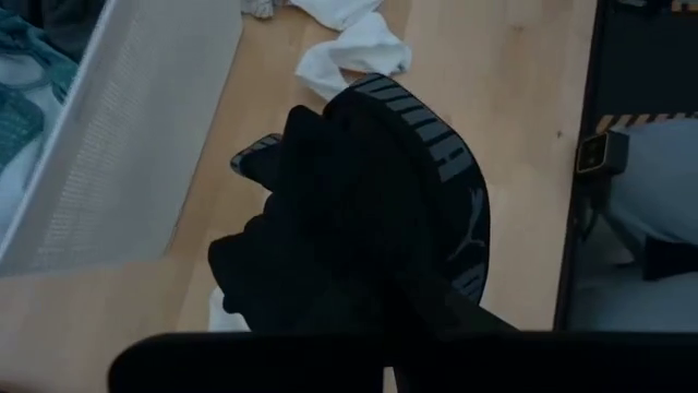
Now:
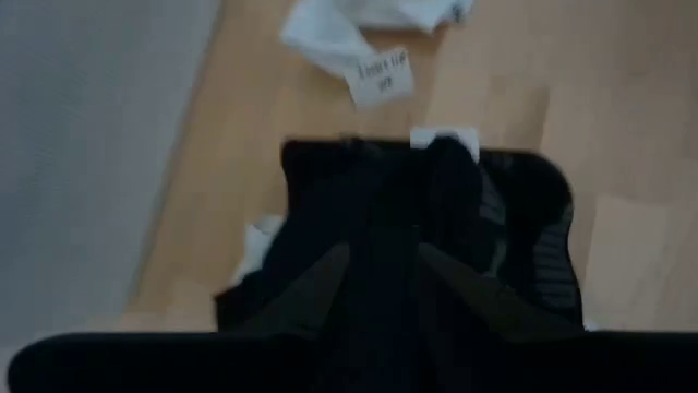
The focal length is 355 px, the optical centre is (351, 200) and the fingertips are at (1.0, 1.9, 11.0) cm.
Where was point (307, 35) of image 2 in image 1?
[309, 73]
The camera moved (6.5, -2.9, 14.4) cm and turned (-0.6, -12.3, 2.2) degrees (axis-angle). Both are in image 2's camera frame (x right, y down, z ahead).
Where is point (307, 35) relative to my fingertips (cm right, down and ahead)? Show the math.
In image 1: (309, 73)
Lens distortion: small
Corrected for the turn = (309, 73) rotated by (0.6, 12.3, -2.2) degrees = (381, 70)
Shift in x = 381 - 307 = 74 px
Pixels from centre = 381 - 351 = 30 px
Depth = (focal length * move right - pixels from centre * move ahead) / shift = (355 * 6.5 - 30 * 14.4) / 74 = (2307.5 - 432) / 74 = 1875.5 / 74 = 25.3 cm
Right of the camera = (x - centre x) * depth / focal length = (307 - 351) * 25.3 / 355 = -3.1 cm
Down from the camera = (y - centre y) * depth / focal length = (35 - 200) * 25.3 / 355 = -11.8 cm
Offset = (right, down, depth) - fingertips = (-3.1, -11.8, 25.3) - (1.0, 1.9, 11.0) = (-4.1, -13.7, 14.3) cm
If I closed now, would that point be between the fingertips? no
